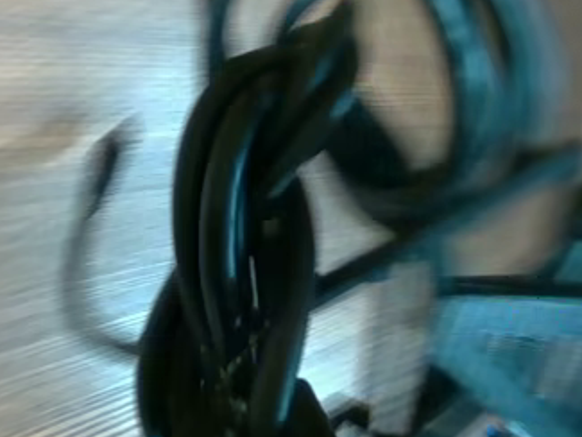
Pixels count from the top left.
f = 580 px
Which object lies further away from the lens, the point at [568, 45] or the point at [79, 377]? The point at [568, 45]
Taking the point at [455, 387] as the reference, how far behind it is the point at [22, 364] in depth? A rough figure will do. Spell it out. Ten centimetres
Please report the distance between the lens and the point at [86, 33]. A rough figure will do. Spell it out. Twenty-four centimetres
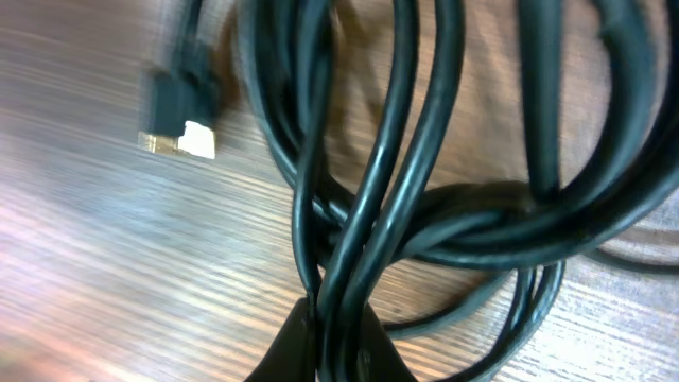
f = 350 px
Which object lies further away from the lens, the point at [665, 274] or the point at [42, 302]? The point at [42, 302]
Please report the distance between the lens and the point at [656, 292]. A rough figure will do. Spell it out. Twelve centimetres
